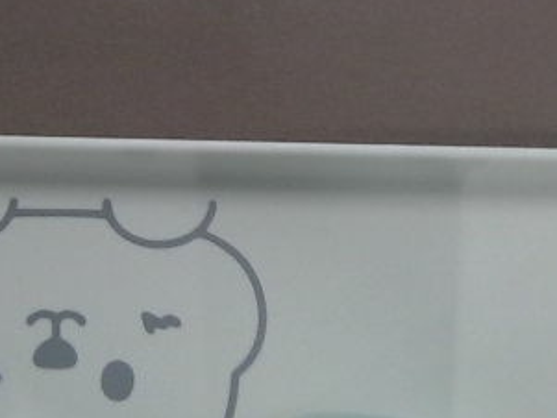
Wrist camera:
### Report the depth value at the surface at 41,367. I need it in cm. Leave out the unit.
20.7

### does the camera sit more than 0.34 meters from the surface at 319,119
Nope.

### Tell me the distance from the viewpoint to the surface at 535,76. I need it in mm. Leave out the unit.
233

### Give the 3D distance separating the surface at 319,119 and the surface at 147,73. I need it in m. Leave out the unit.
0.046

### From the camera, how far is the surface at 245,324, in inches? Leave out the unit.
8.5

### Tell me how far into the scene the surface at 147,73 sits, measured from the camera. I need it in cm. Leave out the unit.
21.6

